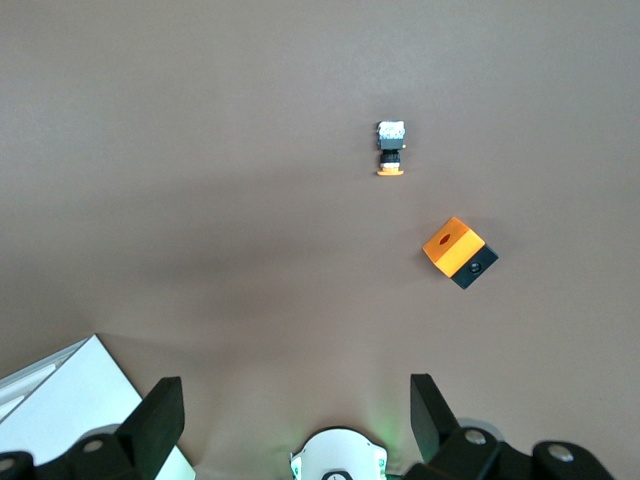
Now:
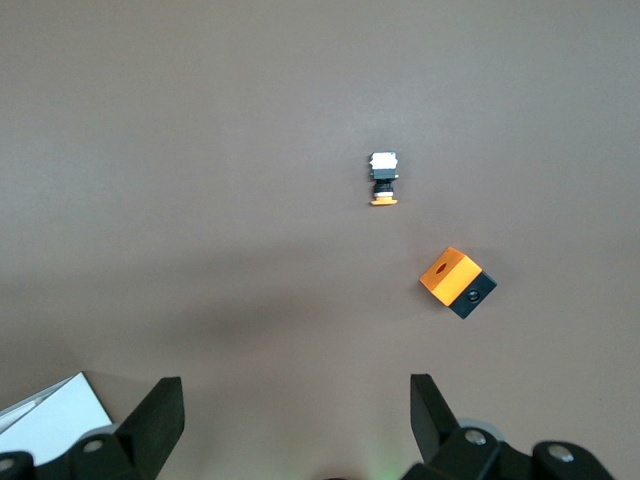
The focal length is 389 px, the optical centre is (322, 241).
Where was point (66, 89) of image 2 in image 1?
[54, 49]
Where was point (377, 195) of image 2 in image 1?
[383, 166]
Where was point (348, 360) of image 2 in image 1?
[351, 323]
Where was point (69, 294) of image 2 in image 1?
[77, 262]
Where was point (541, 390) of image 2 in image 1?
[532, 350]
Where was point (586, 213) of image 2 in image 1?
[592, 184]
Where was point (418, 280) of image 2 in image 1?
[421, 249]
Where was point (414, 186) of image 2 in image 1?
[421, 155]
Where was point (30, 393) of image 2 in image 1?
[46, 353]
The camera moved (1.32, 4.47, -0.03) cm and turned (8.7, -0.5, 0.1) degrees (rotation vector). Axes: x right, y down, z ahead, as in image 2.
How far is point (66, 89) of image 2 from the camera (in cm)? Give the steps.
In image 1: (54, 49)
Lens distortion: small
With the camera's turn undone = (54, 49) rotated by (-8.7, 0.5, -0.1) degrees = (74, 119)
Shift in y = 119 - 89 = 30 px
Pixels from centre = 119 - 241 = -122 px
Depth = (focal length · move down - pixels from centre · move ahead) / shift = (389 · 4.47 - (-122) · (-0.03)) / 30 = (1738.83 - 3.66) / 30 = 1735.17 / 30 = 57.8 cm
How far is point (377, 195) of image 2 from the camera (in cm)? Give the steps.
In image 1: (383, 166)
Lens distortion: small
With the camera's turn undone = (383, 166) rotated by (-8.7, 0.5, -0.1) degrees = (385, 226)
Shift in y = 226 - 195 = 31 px
Pixels from centre = 226 - 241 = -15 px
Depth = (focal length · move down - pixels from centre · move ahead) / shift = (389 · 4.47 - (-15) · (-0.03)) / 31 = (1738.83 - 0.45) / 31 = 1738.38 / 31 = 56.1 cm
